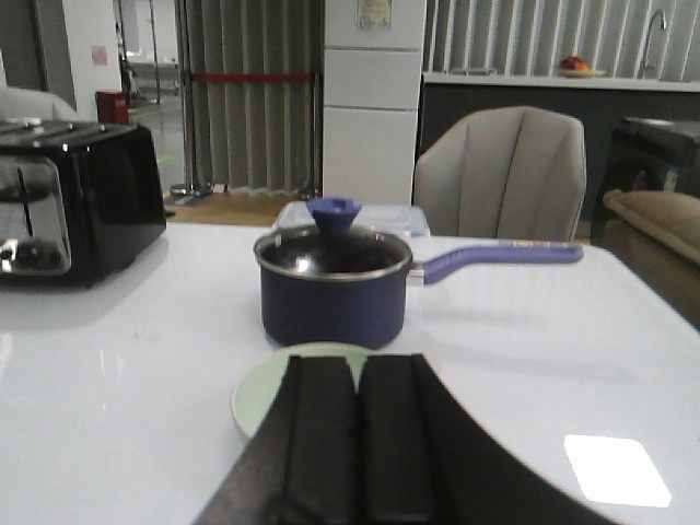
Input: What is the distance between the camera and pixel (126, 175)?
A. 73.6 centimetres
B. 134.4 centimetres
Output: A
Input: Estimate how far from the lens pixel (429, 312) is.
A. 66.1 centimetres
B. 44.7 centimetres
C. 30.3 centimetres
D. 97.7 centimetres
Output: A
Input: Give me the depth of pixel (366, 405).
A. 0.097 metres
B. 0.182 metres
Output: A
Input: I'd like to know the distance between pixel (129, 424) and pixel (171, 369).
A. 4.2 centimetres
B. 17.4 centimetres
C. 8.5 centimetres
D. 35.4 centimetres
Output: C
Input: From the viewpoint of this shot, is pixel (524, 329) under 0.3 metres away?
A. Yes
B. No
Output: B
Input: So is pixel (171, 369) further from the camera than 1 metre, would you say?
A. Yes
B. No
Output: B
